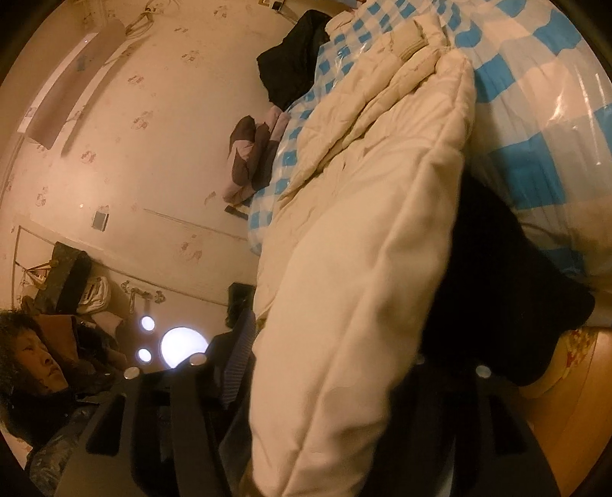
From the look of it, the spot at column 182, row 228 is 90.9 cm from the camera.
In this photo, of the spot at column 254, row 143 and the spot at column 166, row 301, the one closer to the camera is the spot at column 254, row 143.
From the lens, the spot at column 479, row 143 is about 14.0 cm away.
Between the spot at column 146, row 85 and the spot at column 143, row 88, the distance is 3.0 cm.
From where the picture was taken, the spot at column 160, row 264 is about 86.9 cm away.
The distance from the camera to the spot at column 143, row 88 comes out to 79.6 cm.
